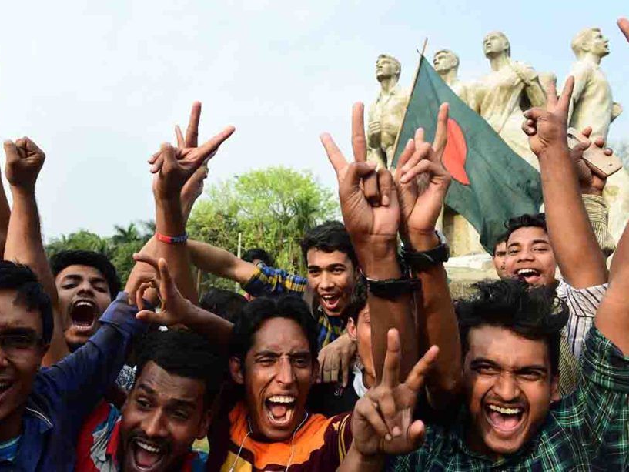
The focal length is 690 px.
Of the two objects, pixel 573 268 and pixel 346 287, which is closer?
pixel 573 268

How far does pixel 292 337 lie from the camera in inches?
105

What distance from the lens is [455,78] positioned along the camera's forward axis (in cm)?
1637

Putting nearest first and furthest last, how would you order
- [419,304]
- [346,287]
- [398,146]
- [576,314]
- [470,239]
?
1. [419,304]
2. [576,314]
3. [346,287]
4. [398,146]
5. [470,239]

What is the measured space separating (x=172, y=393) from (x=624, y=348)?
155cm

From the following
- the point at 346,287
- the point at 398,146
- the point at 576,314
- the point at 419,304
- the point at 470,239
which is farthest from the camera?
the point at 470,239

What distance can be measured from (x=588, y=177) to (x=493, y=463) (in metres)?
1.83

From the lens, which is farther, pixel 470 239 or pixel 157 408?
pixel 470 239

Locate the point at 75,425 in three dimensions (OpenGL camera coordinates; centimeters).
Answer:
(-84, -66, -240)

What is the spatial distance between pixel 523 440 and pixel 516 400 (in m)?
0.13

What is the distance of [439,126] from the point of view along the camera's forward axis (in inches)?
101

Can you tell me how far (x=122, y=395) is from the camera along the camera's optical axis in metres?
2.88

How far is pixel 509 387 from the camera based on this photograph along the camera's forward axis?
2.17 meters

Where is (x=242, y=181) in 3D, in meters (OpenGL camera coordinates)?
(-4.58, 3.46, -43.60)

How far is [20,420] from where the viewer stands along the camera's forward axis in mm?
2252

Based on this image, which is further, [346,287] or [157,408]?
[346,287]

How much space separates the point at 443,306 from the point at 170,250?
1.29 m

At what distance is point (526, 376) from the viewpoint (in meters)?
2.22

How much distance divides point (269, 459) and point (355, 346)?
2.51 feet

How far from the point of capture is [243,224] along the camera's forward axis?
39.9 meters

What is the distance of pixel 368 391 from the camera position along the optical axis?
2.10 m

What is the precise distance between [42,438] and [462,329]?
145 centimetres

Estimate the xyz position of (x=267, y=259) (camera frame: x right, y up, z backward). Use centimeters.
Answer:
(-47, -23, -689)
